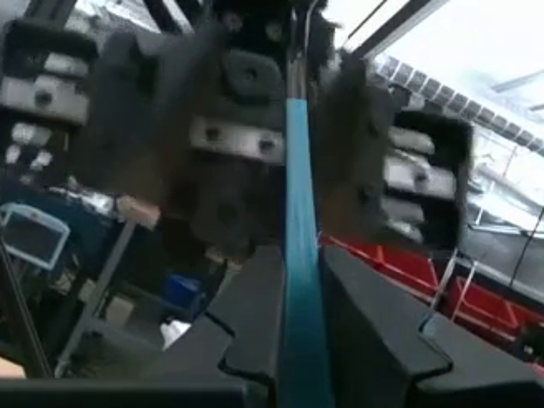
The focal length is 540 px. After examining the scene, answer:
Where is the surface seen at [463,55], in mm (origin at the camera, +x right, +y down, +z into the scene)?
(1388, -1084, 3912)

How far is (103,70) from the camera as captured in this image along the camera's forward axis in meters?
0.178

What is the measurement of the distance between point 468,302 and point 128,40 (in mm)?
4930

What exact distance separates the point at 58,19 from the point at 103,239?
2133mm

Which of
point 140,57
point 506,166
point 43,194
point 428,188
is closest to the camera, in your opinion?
point 140,57

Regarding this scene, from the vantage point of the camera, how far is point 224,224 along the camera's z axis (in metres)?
0.199

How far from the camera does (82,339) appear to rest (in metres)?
2.695

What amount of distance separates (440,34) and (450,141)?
153.86 inches

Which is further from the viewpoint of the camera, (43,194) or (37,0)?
(43,194)

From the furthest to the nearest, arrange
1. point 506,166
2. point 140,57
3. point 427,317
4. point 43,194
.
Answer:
1. point 506,166
2. point 43,194
3. point 140,57
4. point 427,317

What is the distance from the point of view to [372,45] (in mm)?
2688

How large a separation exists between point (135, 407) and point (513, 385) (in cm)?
2.9

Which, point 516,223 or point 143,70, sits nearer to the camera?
point 143,70

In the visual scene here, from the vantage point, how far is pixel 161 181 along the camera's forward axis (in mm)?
189

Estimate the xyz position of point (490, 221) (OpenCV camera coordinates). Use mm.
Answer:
(1986, 153, 5017)

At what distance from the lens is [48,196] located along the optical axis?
2418 mm

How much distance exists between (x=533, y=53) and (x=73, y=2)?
3.633 metres

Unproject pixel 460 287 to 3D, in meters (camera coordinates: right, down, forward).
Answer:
(1.623, 0.720, 4.776)

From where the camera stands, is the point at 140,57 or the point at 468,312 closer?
the point at 140,57

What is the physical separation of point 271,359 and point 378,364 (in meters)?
0.015

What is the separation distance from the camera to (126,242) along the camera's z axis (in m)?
2.588

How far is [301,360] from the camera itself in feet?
0.290

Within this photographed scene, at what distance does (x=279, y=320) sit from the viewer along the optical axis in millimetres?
74
